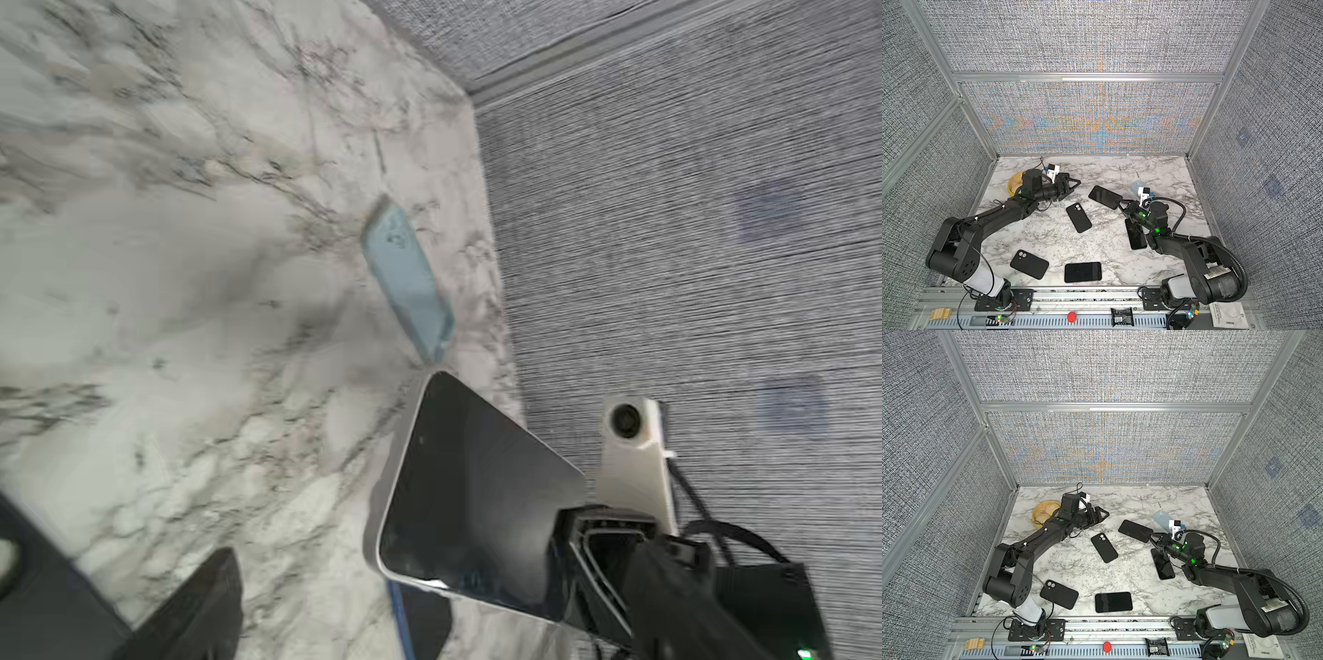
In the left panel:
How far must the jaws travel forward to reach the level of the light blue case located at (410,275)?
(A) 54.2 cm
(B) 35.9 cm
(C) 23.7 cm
B
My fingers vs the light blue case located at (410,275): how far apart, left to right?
left by 1.4 cm
